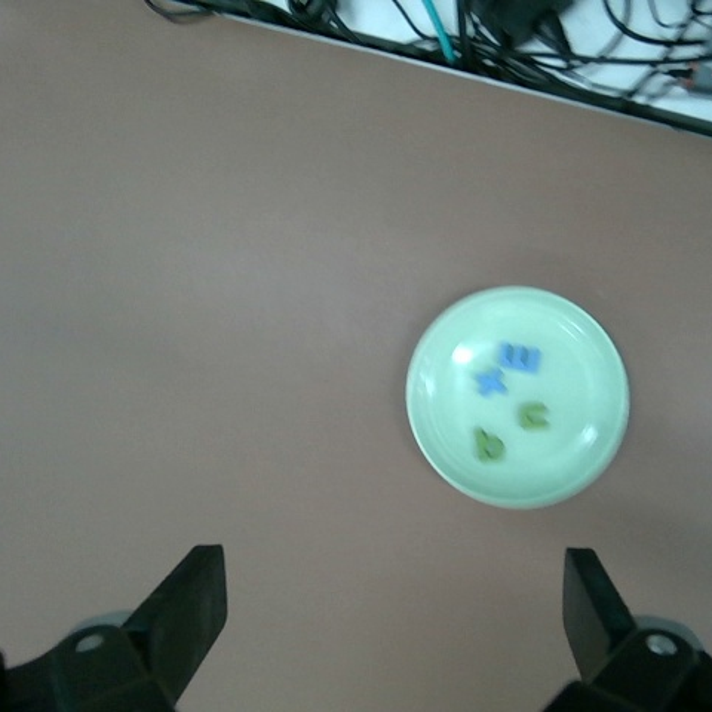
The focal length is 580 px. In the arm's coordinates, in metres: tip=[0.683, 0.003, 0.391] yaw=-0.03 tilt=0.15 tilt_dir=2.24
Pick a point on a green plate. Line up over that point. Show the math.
Green plate: pixel (516, 381)
Where the gripper would land: (462, 438)
Offset right in the picture ≈ 0.053 m
Offset up in the picture ≈ 0.054 m
Picture right, in the arm's axes = (cos(yaw), sin(yaw)) = (cos(-0.03), sin(-0.03)) = (1.000, -0.030)
Picture up, in the arm's axes = (-sin(yaw), cos(yaw)) = (0.030, 1.000)
Move = offset right × picture right + offset up × picture up = 0.053 × (1.000, -0.030) + 0.054 × (0.030, 1.000) = (0.055, 0.052) m
Target = tip + move = (0.683, 0.003) + (0.055, 0.052) = (0.738, 0.055) m
Length of the move = √(0.055² + 0.052²) = 0.076 m
Lined up before the move (within 0.02 m)? 0.076 ≥ 0.02, so no
